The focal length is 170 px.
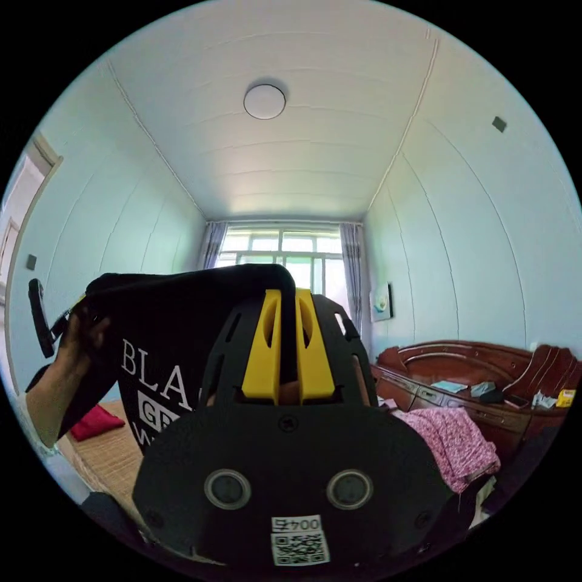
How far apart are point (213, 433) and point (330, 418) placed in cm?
3.9

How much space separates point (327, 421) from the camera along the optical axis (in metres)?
0.045

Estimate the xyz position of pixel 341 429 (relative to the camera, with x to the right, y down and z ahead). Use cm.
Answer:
(1.7, 4.2, 4.3)

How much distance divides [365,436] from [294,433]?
0.023 metres

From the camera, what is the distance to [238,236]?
384.6 cm

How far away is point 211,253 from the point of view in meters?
3.560

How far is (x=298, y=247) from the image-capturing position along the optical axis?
3559 mm

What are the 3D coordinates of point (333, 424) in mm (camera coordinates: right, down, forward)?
(14, 41, 44)

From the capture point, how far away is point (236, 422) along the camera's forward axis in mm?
45

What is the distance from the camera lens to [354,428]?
0.042m

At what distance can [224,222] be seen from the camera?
368.8cm

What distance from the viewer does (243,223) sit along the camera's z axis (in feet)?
12.154

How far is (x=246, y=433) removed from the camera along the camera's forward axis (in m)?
0.042

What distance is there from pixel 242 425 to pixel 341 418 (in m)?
0.032

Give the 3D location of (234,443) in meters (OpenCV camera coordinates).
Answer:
(-0.017, 0.046, 0.039)
